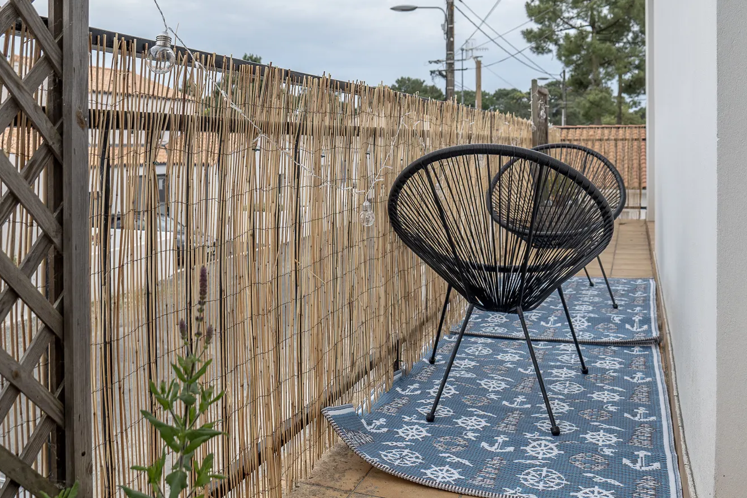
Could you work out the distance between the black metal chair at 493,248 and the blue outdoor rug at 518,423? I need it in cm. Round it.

Roughly 61 cm

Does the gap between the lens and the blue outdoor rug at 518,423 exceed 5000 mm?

No

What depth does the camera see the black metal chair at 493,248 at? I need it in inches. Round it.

Roughly 119 in

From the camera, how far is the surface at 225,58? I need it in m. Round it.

Roughly 2.12 m

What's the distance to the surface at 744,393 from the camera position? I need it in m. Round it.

Roughly 1.85 m

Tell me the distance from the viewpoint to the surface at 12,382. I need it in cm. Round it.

Roughly 159 cm

